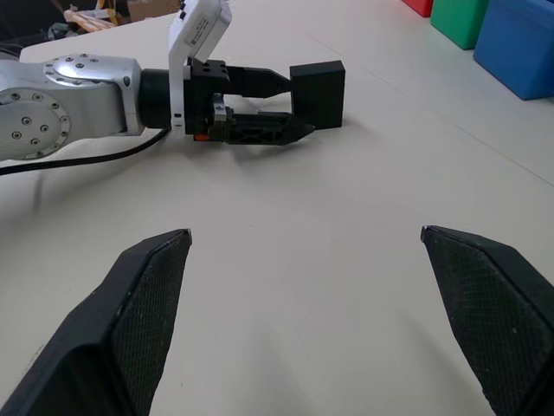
The distance from the camera to pixel 336,33 exceeds that to pixel 209,48 by 21.9cm.
The depth gap between pixel 159,354 and the farther pixel 64,256 is 16.3cm.
Pixel 452,148 has a depth from the camera of 29.7cm.
The z-distance from the camera to pixel 293,119 is 28.6cm.
The range from the camera to pixel 51,125 is 24.4cm.
From pixel 293,119 to pixel 452,148 it is 14.2cm.
